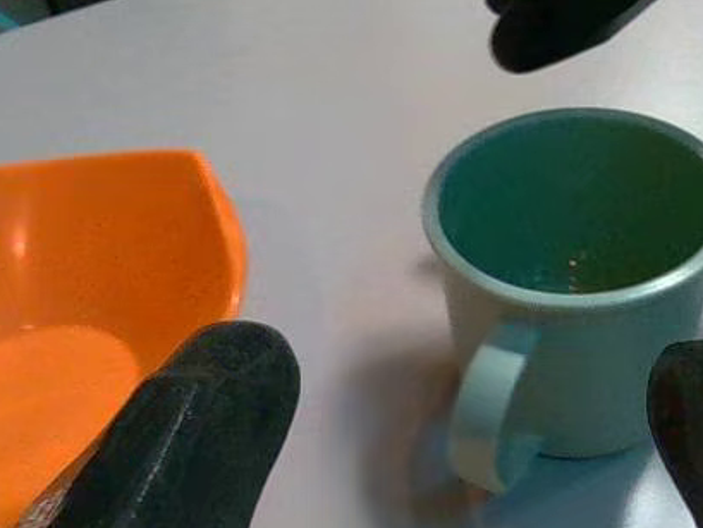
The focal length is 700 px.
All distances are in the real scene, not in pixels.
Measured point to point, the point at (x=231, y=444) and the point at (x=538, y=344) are 118 mm apart.
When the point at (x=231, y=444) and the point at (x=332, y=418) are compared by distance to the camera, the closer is the point at (x=231, y=444).
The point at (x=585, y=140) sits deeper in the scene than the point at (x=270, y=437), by 123 mm.
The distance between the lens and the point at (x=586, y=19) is 182 mm.
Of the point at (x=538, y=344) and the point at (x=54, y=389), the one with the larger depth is the point at (x=54, y=389).
